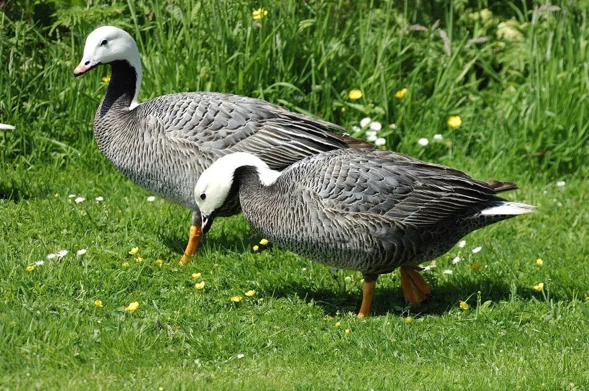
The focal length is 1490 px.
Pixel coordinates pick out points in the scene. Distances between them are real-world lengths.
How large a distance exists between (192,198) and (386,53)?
17.7 ft

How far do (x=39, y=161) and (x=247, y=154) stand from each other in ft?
14.1

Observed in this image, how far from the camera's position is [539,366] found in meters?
8.16

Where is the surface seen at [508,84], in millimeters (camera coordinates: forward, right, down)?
(16375, 2348, -1224)

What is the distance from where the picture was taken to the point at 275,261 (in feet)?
37.3

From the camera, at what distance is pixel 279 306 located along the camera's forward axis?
10.0m

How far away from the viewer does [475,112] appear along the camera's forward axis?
54.0ft

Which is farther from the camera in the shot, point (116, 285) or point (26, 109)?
point (26, 109)

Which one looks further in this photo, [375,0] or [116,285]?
[375,0]

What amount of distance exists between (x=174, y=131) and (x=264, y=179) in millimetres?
1347

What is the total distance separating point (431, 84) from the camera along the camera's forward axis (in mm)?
16547

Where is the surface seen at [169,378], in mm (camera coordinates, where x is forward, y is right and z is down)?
(7742, -649, 949)

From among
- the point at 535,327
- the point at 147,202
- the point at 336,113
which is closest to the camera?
the point at 535,327

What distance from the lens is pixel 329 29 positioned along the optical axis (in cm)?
1585

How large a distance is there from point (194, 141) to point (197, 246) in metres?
1.06

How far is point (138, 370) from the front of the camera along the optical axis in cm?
796

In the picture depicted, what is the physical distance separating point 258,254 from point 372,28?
6140 mm

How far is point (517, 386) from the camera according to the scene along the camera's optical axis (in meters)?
7.74

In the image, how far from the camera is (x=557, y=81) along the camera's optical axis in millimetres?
15180

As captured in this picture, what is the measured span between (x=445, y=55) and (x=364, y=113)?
1945mm

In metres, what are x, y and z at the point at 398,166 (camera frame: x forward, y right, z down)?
(9.95, 0.69, -0.19)

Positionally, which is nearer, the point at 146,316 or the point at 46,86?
the point at 146,316

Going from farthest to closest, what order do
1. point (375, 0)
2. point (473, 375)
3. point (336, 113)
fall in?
1. point (375, 0)
2. point (336, 113)
3. point (473, 375)
